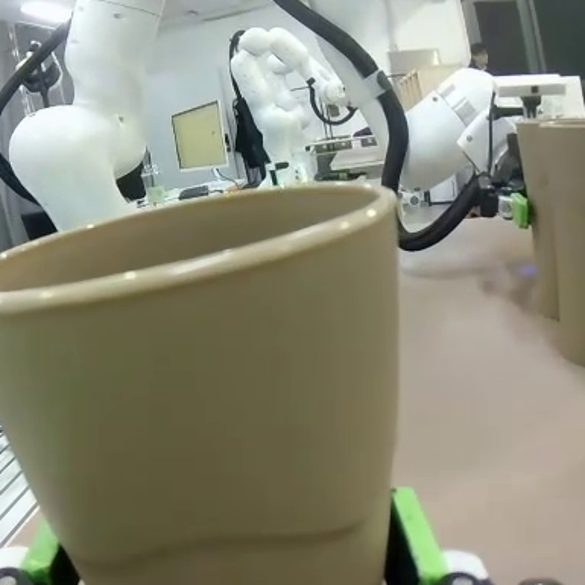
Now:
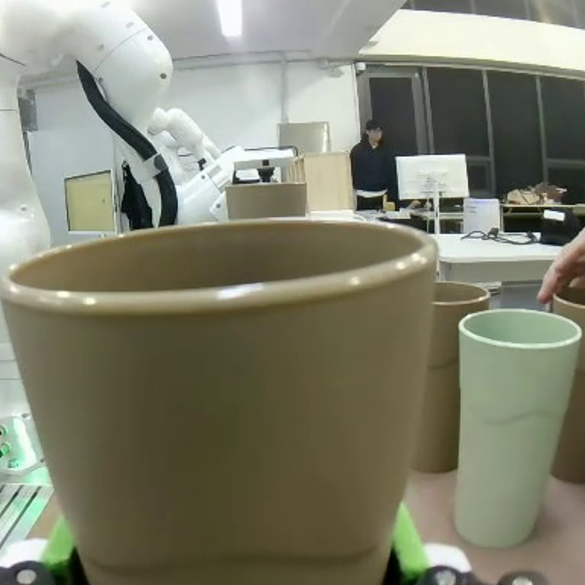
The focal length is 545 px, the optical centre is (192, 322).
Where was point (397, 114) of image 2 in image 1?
[505, 38]
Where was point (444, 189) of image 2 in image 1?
[561, 112]
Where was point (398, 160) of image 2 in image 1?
hidden
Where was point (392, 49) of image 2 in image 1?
out of view
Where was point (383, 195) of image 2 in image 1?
hidden
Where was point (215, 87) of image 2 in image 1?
hidden
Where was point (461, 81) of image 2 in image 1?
[566, 1]
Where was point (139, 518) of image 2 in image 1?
on the gripper
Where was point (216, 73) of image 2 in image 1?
hidden
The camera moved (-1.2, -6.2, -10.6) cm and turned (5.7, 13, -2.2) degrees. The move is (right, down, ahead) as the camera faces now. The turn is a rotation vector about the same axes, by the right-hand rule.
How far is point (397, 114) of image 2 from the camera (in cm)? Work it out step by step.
Match in image 1: (505, 38)
Lens distortion: too large to triangulate
Depth by eye ≈ 557.9 cm
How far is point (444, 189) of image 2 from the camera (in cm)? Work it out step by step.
Match in image 1: (561, 112)
Lens distortion: too large to triangulate
Depth by eye ≈ 515.5 cm
